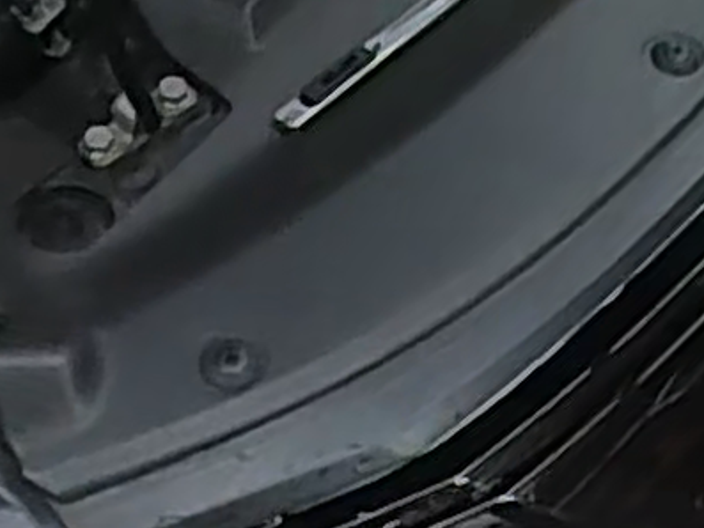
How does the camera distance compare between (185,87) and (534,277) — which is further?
(185,87)

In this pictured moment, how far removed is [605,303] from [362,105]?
12.7cm

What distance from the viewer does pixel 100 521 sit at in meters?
0.345

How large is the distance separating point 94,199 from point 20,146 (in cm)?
3.3

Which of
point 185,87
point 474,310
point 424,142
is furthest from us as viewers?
point 185,87

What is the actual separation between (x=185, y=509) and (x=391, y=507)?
0.057 metres

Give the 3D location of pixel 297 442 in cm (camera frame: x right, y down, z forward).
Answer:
(-1.5, 5.0, 36.0)

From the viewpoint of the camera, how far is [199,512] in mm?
351

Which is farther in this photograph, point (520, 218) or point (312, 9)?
point (312, 9)

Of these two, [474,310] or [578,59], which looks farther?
[578,59]

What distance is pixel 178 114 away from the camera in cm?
47.2

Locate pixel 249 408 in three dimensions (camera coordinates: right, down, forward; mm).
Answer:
(-29, 41, 362)

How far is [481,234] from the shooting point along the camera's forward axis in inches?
15.96

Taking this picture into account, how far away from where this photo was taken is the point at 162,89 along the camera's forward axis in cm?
47.2

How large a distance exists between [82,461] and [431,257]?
0.406ft

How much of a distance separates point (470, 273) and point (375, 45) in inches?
5.22

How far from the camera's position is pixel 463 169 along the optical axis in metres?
0.422

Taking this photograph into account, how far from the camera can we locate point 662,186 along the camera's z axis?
1.373 feet

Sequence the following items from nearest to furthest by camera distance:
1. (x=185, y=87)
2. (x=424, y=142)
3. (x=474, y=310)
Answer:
(x=474, y=310) < (x=424, y=142) < (x=185, y=87)

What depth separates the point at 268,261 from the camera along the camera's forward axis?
0.391m

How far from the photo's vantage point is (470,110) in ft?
1.439

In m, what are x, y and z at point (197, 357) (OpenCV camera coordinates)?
(-0.044, 0.027, 0.365)

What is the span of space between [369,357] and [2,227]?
136 millimetres
